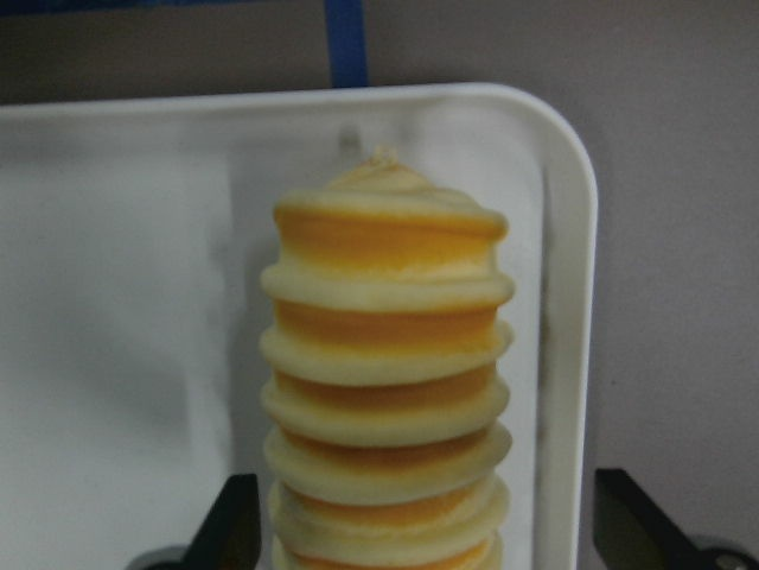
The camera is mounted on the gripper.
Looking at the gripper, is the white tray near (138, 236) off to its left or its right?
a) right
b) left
b
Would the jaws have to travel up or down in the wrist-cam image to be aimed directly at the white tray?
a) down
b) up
b
